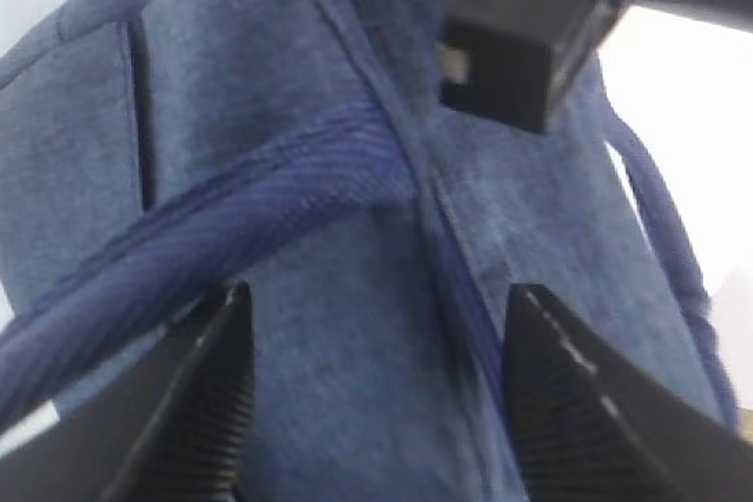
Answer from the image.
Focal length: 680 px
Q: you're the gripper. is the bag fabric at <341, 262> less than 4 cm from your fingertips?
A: yes
